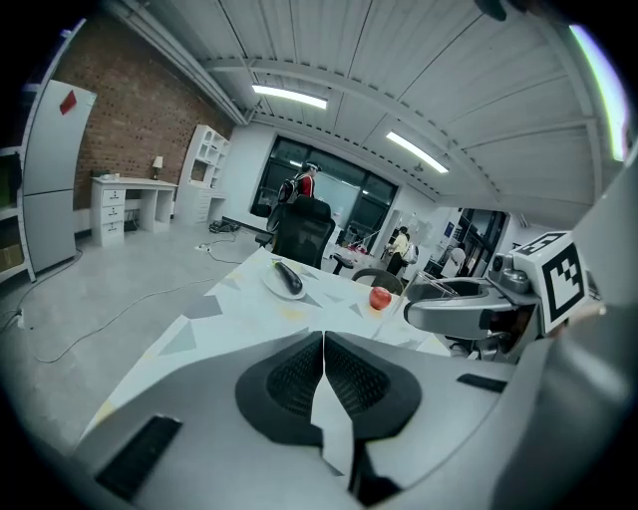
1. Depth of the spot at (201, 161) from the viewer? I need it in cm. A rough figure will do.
The distance from the camera to the spot at (201, 161) comes out to 232 centimeters.
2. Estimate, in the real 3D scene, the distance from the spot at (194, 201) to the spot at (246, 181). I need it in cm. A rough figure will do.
Going straight from the spot at (194, 201) to the spot at (246, 181) covers 140 centimeters.
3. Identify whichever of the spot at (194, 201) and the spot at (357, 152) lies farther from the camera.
Comparing the spot at (357, 152) and the spot at (194, 201), the more distant object is the spot at (357, 152).
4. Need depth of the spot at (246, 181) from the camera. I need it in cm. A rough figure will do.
In camera coordinates, the spot at (246, 181) has a depth of 323 centimeters.
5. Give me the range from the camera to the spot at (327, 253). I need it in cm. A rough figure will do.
The camera depth at the spot at (327, 253) is 357 centimeters.
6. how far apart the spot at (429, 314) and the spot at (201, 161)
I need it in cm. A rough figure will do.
The estimated distance from the spot at (201, 161) to the spot at (429, 314) is 395 centimeters.
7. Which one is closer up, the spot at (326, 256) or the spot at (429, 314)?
In this photo, of the spot at (326, 256) and the spot at (429, 314), the one closer to the camera is the spot at (429, 314).
